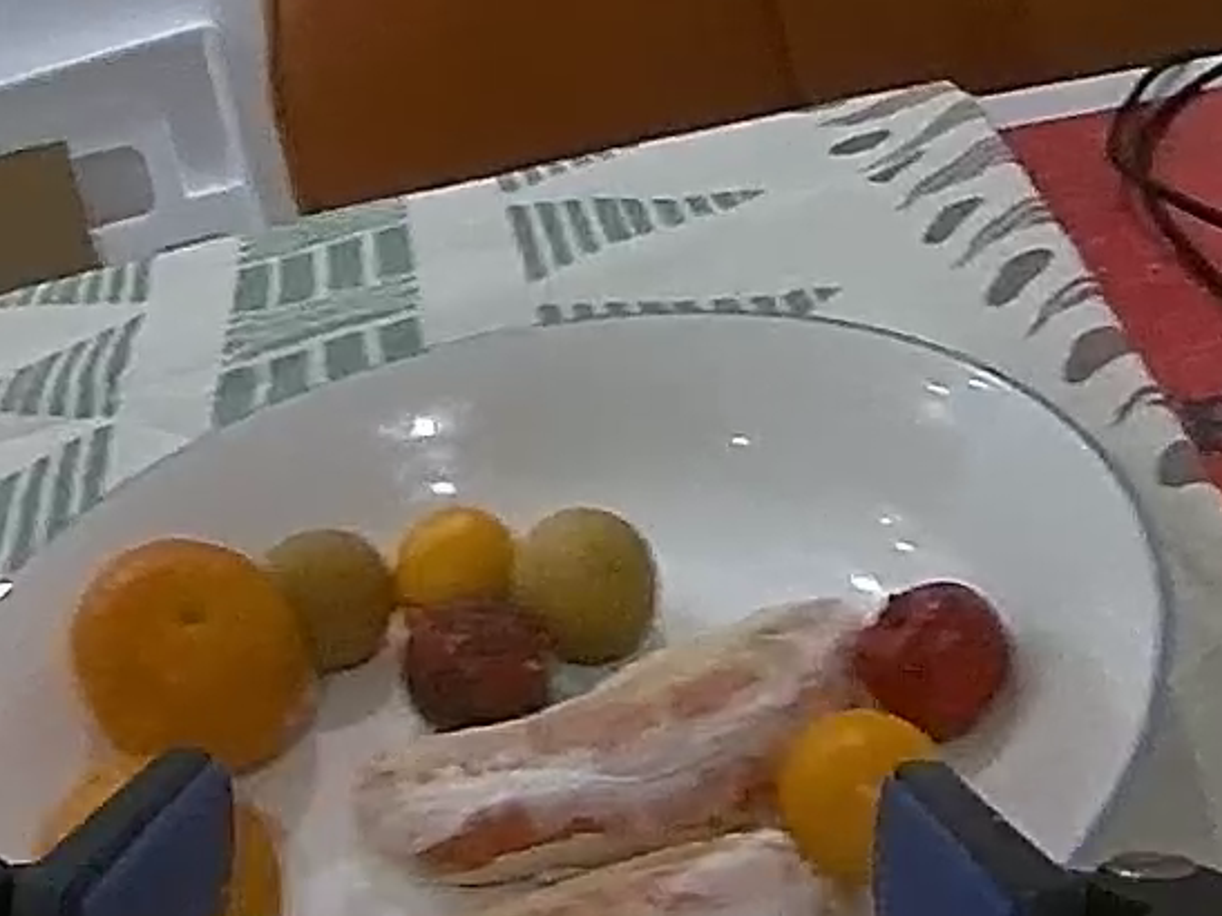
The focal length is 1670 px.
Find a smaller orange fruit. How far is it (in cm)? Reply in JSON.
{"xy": [825, 803], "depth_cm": 22.5}
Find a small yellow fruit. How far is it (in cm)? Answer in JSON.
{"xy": [329, 570], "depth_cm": 29.9}
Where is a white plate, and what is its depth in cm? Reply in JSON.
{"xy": [787, 459], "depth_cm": 30.7}
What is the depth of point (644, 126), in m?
0.76
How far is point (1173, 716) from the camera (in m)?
0.24
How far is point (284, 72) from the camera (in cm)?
69.1
